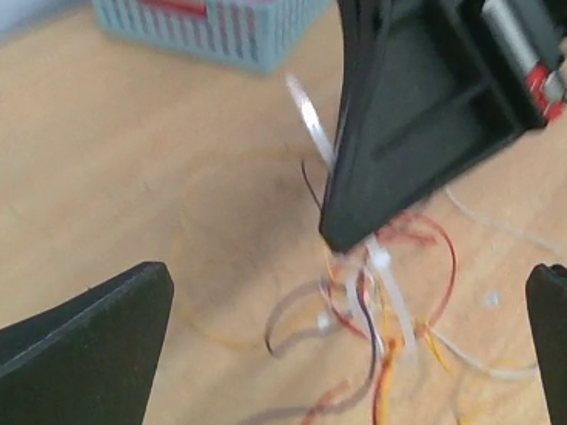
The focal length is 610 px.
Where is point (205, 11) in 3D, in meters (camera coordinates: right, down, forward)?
(-0.070, -0.183, 0.557)

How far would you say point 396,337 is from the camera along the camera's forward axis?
0.384 meters

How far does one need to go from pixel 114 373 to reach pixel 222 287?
11.76 inches

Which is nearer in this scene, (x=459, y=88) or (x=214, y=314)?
(x=459, y=88)

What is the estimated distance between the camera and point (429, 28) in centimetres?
21.6

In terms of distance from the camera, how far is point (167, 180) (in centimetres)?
48.8

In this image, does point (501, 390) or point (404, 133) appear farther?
point (501, 390)

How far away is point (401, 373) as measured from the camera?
1.204ft

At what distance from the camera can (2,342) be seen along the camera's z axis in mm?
98

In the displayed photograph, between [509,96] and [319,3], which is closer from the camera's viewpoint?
[509,96]

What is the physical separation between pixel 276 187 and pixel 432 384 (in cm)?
19.9

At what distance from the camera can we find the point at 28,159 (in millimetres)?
509

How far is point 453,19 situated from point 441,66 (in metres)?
0.019

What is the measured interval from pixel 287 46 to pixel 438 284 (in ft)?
0.987

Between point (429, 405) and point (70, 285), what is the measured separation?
248 mm

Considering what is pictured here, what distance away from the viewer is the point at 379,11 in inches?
8.14

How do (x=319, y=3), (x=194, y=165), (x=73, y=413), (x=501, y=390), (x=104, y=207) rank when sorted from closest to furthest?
(x=73, y=413) < (x=501, y=390) < (x=104, y=207) < (x=194, y=165) < (x=319, y=3)

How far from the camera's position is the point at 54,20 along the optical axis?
2.161 ft

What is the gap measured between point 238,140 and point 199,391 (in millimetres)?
231

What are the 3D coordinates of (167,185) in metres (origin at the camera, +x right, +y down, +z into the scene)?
(-0.090, -0.021, 0.486)

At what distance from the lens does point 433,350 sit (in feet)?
1.237

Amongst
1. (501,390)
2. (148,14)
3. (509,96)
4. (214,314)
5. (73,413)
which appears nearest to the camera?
(73,413)

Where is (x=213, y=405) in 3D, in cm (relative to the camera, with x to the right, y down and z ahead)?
(-4.0, 11.3, 35.8)
